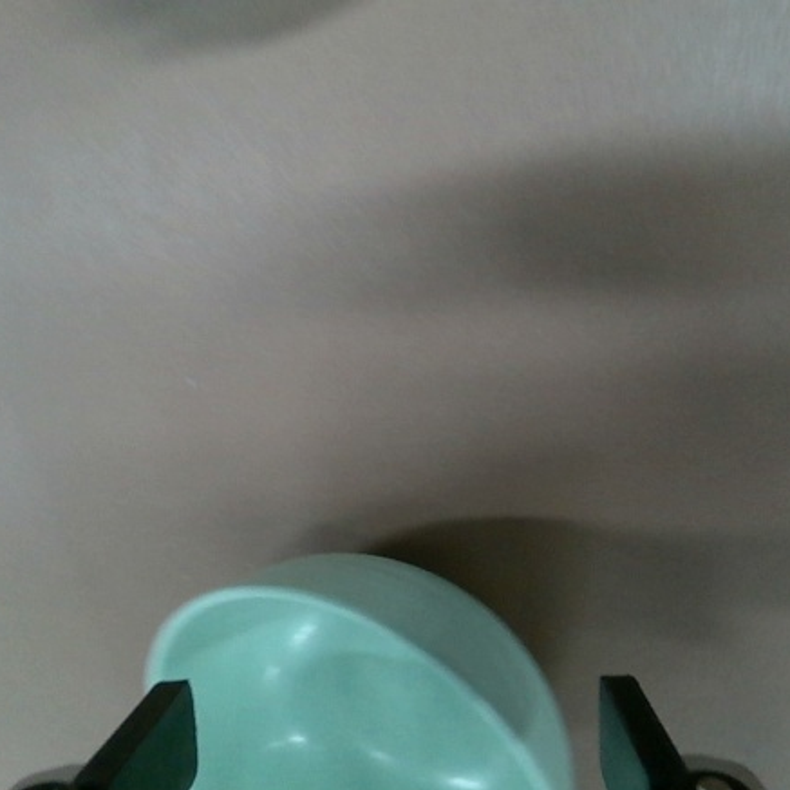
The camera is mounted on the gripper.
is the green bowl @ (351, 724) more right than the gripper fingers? No
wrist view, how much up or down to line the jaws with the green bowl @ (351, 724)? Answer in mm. Down 56 mm
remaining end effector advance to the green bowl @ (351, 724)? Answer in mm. 85 mm
